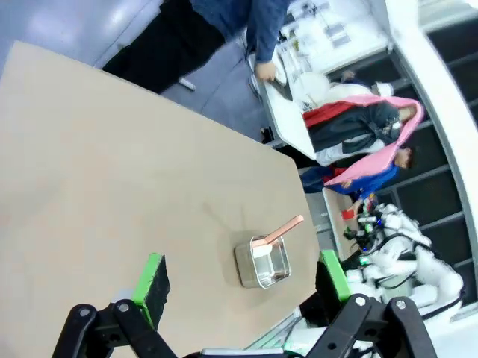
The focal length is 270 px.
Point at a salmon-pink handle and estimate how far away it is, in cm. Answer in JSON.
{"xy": [296, 220], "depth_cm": 61.8}
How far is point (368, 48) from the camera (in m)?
3.567
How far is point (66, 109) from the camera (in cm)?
37.4
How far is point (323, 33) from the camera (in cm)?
357.8
